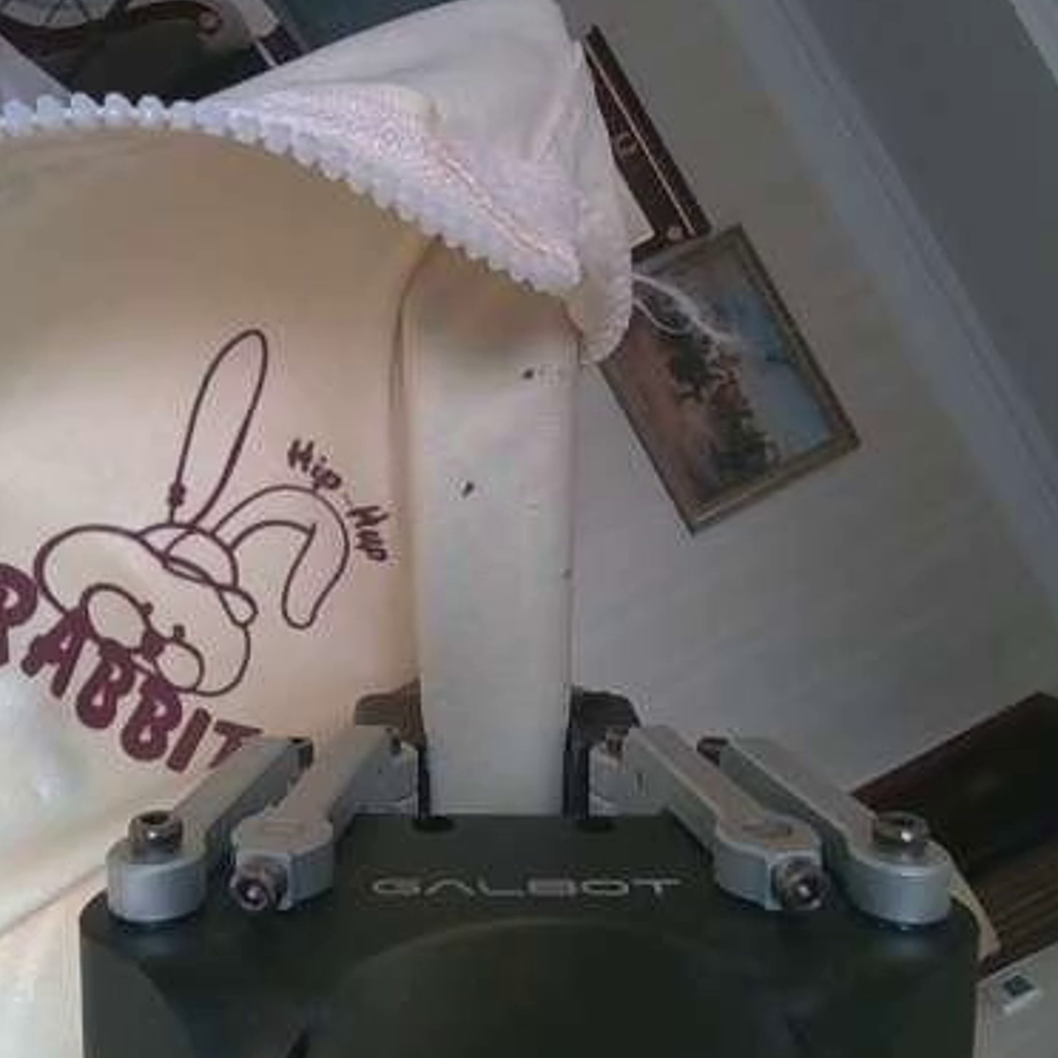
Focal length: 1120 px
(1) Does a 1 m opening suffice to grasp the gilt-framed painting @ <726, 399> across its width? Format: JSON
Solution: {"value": true}
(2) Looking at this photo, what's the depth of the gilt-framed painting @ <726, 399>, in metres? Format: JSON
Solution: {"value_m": 3.56}
